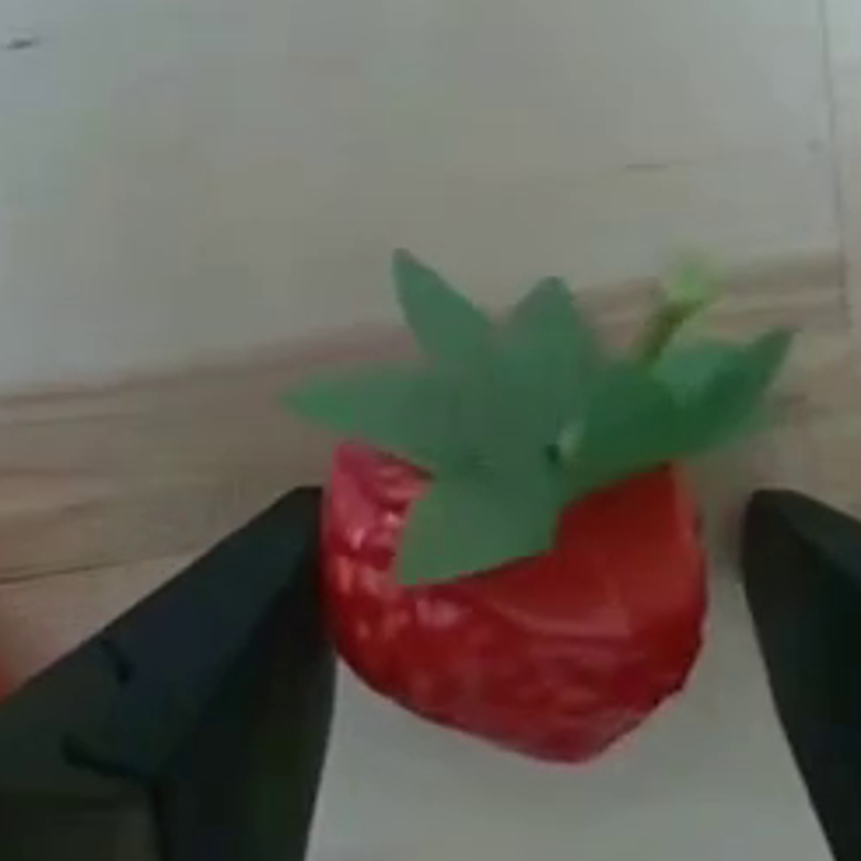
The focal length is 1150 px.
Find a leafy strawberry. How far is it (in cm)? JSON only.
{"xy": [516, 561], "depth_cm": 9.0}
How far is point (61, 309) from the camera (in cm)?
10.5
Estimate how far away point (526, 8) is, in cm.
9.6
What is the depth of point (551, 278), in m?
0.103
